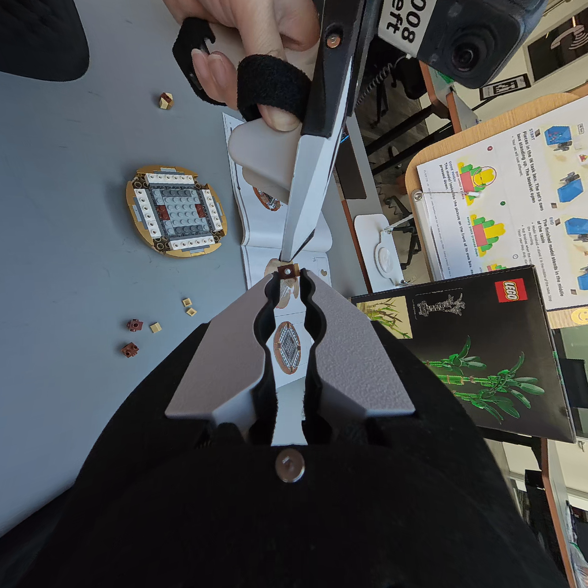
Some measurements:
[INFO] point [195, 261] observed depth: 0.286 m
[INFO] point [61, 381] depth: 0.198 m
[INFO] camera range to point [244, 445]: 0.057 m
